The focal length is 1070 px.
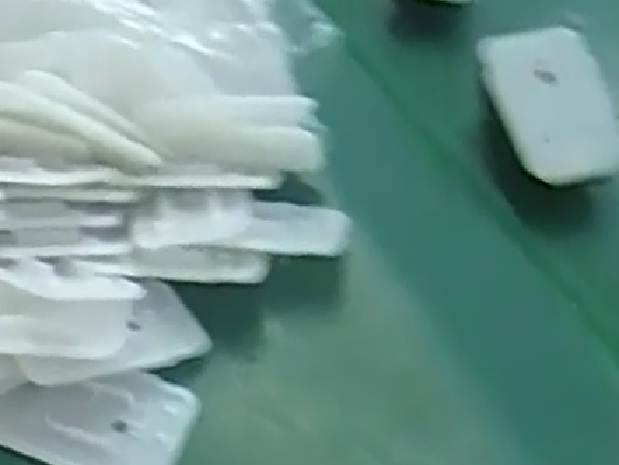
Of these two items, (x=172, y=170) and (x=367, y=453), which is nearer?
(x=367, y=453)

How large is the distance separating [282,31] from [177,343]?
0.442ft

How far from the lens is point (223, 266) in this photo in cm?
39.2

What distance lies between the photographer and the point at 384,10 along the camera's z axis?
0.531m

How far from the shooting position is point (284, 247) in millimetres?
401

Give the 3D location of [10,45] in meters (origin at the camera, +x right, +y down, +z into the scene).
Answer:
(-0.117, -0.073, 0.412)

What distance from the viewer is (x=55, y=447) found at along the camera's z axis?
14.28 inches

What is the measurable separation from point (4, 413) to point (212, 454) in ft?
0.245

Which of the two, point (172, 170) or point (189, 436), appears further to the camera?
point (172, 170)

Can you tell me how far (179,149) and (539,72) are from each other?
0.493ft

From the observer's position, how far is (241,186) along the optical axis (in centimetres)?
40.9

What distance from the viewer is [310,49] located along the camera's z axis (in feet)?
1.397

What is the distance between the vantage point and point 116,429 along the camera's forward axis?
1.208ft

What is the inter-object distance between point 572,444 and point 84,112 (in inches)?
8.23

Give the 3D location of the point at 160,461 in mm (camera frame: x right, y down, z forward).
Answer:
(-51, 78, 362)

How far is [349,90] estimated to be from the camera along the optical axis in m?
0.527

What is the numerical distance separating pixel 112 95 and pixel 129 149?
21mm

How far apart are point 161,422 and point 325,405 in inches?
2.29

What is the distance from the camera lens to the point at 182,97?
1.330 ft

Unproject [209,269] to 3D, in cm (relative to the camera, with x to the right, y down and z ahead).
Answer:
(-3.7, 1.4, 39.1)

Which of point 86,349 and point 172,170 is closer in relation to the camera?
point 86,349
